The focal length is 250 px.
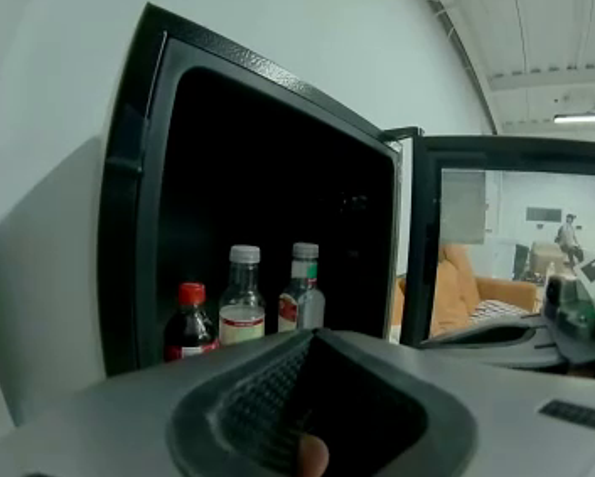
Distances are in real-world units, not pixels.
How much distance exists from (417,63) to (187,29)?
5.246 feet

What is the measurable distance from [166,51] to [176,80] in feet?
0.07

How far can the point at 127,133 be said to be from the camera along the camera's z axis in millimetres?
126

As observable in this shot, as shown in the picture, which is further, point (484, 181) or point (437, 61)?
point (437, 61)

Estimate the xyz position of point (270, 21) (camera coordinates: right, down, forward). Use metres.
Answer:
(-0.081, -0.587, 0.545)

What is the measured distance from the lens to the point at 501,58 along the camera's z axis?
1.96 meters

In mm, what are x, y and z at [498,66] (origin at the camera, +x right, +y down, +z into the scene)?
(2444, -2031, 2143)

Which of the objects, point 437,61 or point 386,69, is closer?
point 386,69

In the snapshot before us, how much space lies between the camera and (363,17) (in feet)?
2.68

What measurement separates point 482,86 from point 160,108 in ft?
12.26

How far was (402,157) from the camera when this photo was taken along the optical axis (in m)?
0.37

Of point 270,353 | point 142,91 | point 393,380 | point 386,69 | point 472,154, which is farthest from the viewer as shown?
point 386,69

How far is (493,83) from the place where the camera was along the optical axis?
2.38 meters

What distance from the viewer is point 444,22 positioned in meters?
1.59

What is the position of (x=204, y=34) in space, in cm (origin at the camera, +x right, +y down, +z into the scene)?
(-6.9, -14.5, 14.4)

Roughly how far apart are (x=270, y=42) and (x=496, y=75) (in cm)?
351.3

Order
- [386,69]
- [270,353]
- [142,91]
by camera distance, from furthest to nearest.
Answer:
[386,69]
[142,91]
[270,353]

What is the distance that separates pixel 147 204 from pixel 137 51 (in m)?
0.10

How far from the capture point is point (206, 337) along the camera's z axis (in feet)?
0.89

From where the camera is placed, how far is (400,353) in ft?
0.29

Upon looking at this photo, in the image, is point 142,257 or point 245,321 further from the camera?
point 245,321

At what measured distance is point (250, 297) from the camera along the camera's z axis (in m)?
0.35

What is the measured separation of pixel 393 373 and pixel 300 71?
776 mm
